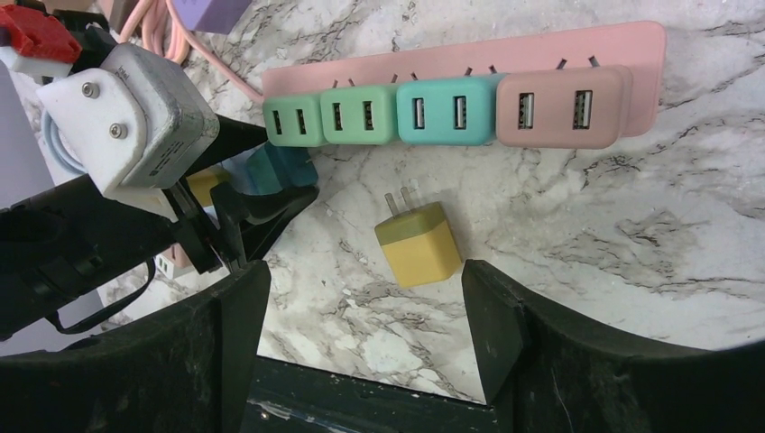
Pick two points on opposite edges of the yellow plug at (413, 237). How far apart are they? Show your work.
Actual span: about 4.6 cm
Edge pixels: (381, 249), (449, 224)
Apparent span = sqrt((449 - 381)^2 + (249 - 224)^2) = 72 px
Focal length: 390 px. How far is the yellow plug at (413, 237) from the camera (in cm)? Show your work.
Distance from the camera = focal length * actual span / apparent span = 390 * 4.6 / 72 = 24.9 cm
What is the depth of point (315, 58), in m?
0.27
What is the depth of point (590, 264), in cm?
20.8
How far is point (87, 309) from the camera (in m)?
0.71
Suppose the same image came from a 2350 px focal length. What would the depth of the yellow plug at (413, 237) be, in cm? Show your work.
Distance from the camera = focal length * actual span / apparent span = 2350 * 4.6 / 72 = 150.1 cm
